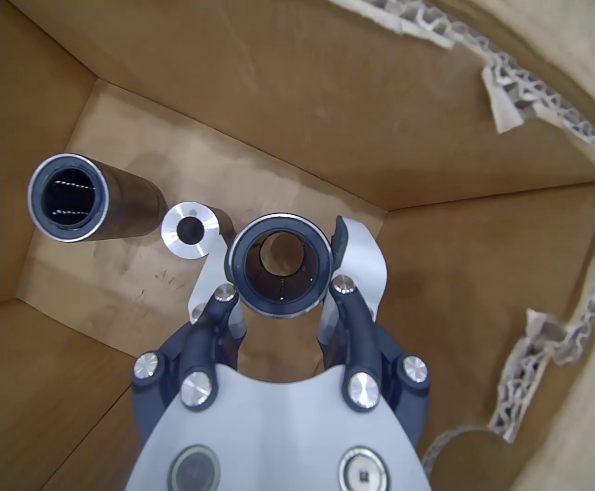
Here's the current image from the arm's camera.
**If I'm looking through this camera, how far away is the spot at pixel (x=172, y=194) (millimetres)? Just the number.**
188

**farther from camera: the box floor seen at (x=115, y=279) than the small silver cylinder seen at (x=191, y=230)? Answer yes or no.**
yes

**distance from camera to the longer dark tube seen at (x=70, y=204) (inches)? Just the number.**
5.2

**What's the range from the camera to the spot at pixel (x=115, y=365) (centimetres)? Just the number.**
17.5

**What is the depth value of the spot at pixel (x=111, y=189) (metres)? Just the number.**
0.122

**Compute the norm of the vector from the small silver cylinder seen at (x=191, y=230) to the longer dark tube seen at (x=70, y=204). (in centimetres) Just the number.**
7.4

